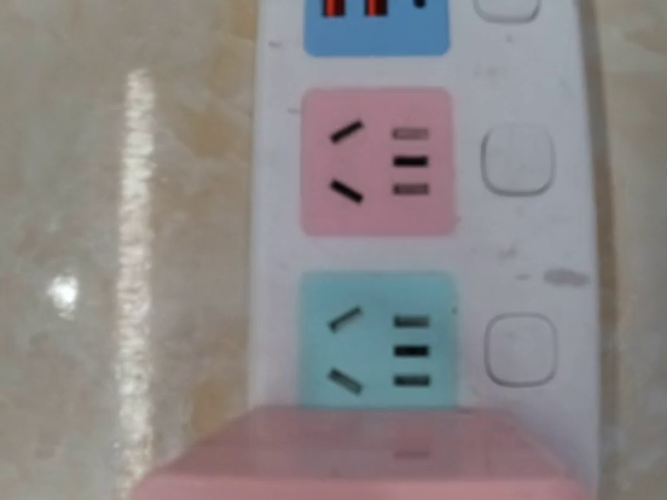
Which object has the greater depth, the pink plug at pixel (363,482) or the strip at pixel (532,243)?
The strip
The blue USB panel at pixel (375,7) is how far from the pink socket at pixel (378,162)?
3.7 centimeters
Is the blue USB panel at pixel (375,7) more than 30 centimeters from where the picture was taken? Write 1 for yes and 0 for no.
0
Would you say point (454,86) or point (40,180) is farther from the camera?
Point (40,180)
Camera distance of the teal socket at pixel (378,342)?
12.9 centimeters
